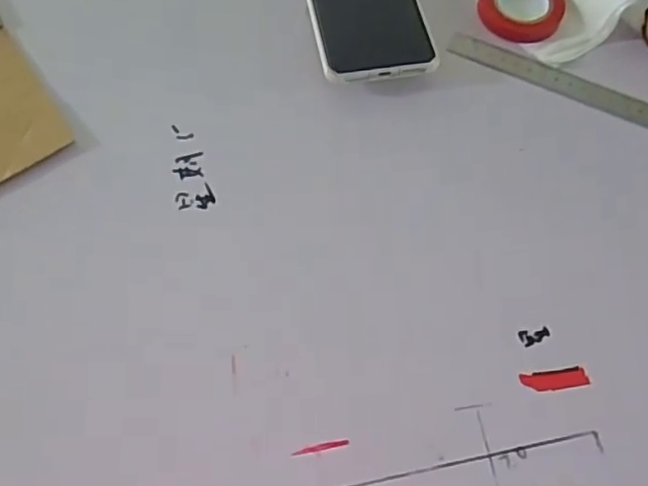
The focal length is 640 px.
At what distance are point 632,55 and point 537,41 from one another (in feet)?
0.226

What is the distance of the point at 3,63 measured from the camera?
0.438 meters

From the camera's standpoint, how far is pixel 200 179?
410 millimetres

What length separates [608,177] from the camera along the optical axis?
1.351ft

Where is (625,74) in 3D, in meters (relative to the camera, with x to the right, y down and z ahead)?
(0.215, -0.120, 0.451)

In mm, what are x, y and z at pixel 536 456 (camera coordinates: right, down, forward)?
(113, 114, 338)

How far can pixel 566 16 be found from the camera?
1.530ft

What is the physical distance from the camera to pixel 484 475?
336mm

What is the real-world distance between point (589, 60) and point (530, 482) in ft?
0.960

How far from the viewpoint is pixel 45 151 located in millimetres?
408

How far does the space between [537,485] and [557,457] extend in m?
0.019

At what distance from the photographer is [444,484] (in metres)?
0.334

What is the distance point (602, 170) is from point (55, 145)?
35.5 cm

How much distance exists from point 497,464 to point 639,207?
0.193 metres

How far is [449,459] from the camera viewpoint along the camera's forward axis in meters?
0.341

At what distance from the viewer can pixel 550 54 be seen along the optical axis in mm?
452

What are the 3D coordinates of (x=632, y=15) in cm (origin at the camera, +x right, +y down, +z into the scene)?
(22.4, -16.5, 45.8)

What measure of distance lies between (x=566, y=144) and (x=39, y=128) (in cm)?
34.7
